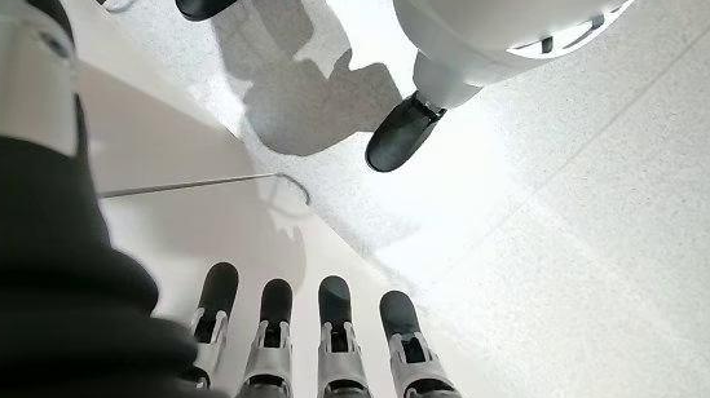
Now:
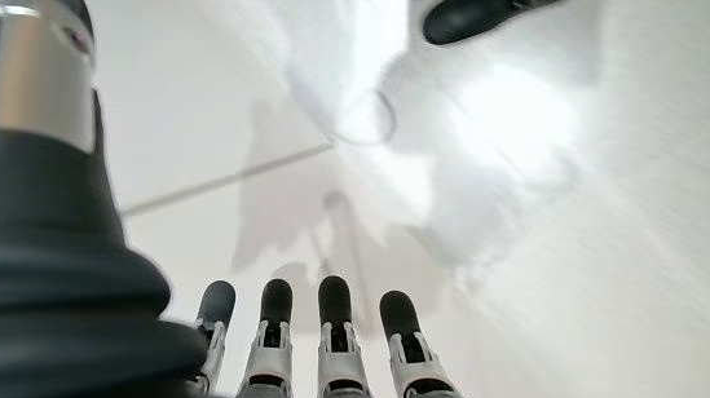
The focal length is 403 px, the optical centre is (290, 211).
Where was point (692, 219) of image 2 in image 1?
[604, 221]
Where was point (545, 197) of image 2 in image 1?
[475, 212]
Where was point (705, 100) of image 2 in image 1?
[595, 114]
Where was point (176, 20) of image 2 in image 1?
[96, 39]
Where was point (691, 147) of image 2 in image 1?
[591, 157]
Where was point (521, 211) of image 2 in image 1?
[457, 228]
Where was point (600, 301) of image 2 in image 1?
[540, 308]
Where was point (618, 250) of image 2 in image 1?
[547, 256]
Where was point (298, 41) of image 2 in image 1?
[227, 79]
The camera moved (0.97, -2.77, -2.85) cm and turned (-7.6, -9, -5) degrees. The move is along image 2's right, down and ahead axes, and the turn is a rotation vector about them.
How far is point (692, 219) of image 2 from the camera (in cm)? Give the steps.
Same point in image 1: (604, 221)
Lens distortion: too large to triangulate
Depth: about 53.9 cm
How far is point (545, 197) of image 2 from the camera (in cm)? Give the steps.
Same point in image 1: (475, 212)
Lens distortion: too large to triangulate
Depth: about 57.8 cm
